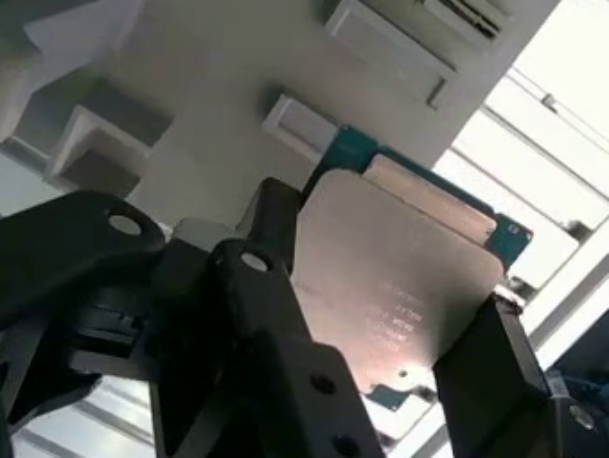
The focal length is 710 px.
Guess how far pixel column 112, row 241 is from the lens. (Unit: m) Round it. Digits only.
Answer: 0.10
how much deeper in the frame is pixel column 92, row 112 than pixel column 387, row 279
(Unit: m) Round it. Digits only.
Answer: 0.15
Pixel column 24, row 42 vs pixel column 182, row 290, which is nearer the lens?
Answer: pixel column 182, row 290
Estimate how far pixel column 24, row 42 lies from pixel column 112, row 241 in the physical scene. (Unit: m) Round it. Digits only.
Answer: 0.11
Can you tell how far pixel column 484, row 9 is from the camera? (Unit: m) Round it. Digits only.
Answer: 0.28
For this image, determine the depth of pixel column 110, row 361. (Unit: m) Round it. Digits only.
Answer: 0.10
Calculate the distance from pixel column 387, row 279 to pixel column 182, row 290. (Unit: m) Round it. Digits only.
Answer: 0.05
